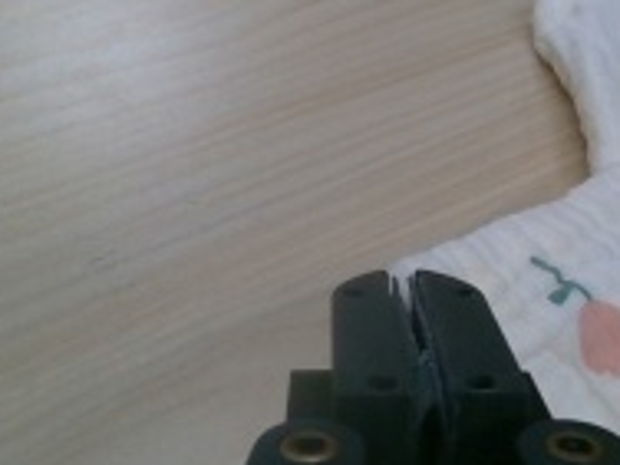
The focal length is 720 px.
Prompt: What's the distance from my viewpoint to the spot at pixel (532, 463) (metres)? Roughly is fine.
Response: 0.07 m

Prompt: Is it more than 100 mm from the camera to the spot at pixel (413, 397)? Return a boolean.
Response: false

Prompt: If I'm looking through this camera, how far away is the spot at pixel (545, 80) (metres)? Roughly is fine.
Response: 0.24 m

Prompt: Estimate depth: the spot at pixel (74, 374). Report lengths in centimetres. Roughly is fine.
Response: 15 cm

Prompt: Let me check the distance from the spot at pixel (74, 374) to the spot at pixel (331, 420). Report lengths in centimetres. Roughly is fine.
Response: 9 cm

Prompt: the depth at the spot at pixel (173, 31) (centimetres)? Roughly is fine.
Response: 24 cm

